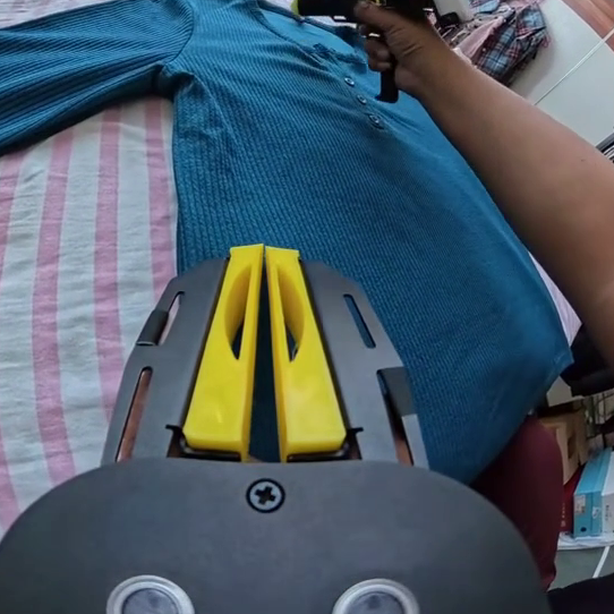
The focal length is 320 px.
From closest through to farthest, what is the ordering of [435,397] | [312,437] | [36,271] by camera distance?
[312,437] → [36,271] → [435,397]

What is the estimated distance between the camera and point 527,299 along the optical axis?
0.535 meters

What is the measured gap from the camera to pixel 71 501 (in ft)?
0.145

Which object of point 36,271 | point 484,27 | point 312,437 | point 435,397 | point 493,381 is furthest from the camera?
point 484,27

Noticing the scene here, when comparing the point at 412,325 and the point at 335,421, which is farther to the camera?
the point at 412,325

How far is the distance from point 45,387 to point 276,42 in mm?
577

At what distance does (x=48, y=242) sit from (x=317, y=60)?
0.526 metres

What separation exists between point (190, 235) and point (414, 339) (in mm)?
247

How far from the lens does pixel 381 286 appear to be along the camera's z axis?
34.0cm

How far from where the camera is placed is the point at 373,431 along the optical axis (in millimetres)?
72

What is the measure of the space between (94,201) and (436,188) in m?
0.496

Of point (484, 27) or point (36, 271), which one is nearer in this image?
point (36, 271)

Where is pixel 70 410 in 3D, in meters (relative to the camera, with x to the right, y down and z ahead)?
(-0.153, 0.077, 0.171)

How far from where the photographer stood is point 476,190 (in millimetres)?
574

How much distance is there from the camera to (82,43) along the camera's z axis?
0.228 m

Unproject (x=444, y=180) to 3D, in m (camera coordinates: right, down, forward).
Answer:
(0.253, -0.213, 0.516)

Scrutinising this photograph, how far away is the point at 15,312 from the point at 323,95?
47.6 cm

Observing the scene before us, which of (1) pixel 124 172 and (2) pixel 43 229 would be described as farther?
(1) pixel 124 172

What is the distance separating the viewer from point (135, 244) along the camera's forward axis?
22.9 cm

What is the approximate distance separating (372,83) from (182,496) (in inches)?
27.38

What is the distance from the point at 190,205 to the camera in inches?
9.66

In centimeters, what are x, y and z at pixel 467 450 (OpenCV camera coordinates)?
(18.8, 16.9, 33.5)

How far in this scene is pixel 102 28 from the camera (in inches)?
10.16
